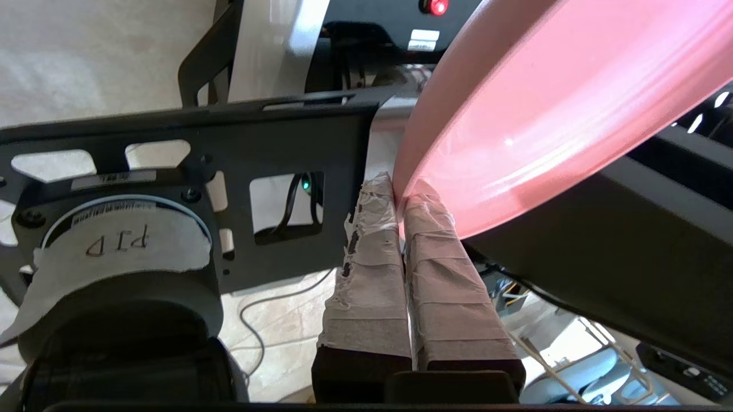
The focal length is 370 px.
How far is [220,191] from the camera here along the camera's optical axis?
243mm

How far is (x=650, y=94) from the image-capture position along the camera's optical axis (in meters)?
0.190

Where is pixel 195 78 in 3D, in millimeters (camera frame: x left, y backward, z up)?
(197, -421, 149)

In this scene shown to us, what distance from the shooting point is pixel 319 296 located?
1104mm

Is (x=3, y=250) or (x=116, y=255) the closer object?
(x=116, y=255)

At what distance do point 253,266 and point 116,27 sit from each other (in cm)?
47.6

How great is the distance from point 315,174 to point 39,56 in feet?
1.721

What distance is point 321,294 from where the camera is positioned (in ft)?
3.641

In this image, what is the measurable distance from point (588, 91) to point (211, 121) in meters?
0.206

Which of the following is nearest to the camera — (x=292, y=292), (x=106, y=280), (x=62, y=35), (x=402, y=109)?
(x=106, y=280)

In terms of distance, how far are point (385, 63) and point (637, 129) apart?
379 mm

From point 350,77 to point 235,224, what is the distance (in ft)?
1.039

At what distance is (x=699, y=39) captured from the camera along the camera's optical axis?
0.172m

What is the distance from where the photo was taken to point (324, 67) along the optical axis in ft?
1.547

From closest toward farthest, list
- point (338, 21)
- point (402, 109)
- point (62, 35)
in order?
point (402, 109) < point (338, 21) < point (62, 35)

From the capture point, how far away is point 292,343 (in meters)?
1.194

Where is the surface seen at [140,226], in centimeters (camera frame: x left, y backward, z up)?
(11.5, -18.6, -0.9)

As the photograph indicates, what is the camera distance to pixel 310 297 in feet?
3.568

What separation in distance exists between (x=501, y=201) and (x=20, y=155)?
0.846ft

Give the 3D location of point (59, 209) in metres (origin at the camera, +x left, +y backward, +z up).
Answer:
(0.161, -0.190, 0.000)

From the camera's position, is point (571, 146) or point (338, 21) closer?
point (571, 146)

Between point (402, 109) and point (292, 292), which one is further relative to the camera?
point (292, 292)

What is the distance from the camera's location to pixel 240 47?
16.01 inches
